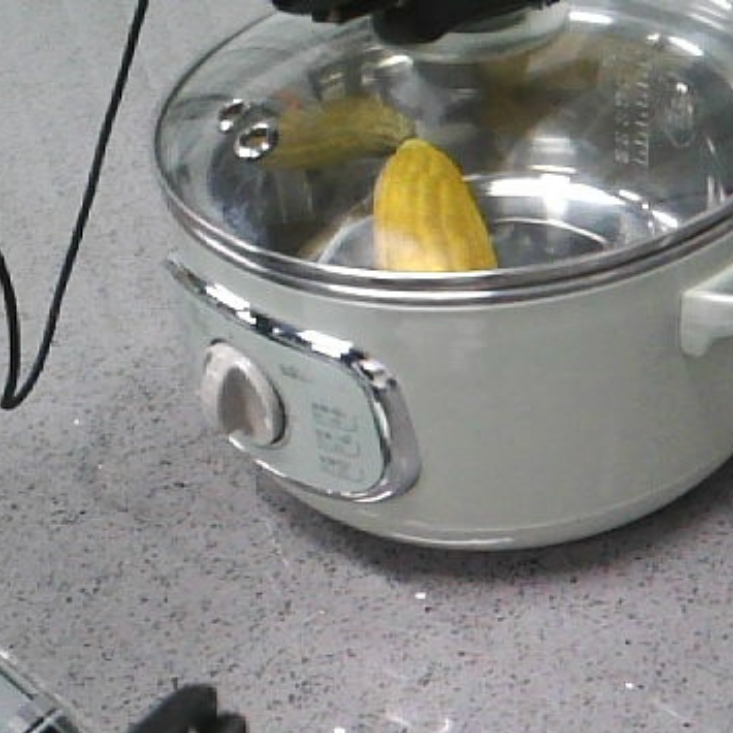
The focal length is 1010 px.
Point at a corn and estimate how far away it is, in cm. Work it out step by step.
Pixel: (428, 221)
Endpoints: (374, 205), (475, 205)
Size in pixels = 475 - 374 = 101 px
True size: about 4.3 cm
Depth = focal length * true size / size in pixels = 1010 * 4.3 / 101 = 43.0 cm
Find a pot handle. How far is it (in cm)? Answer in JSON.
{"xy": [713, 314], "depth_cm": 31.3}
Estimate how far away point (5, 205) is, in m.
0.627
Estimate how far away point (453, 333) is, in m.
0.305
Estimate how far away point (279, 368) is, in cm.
33.2
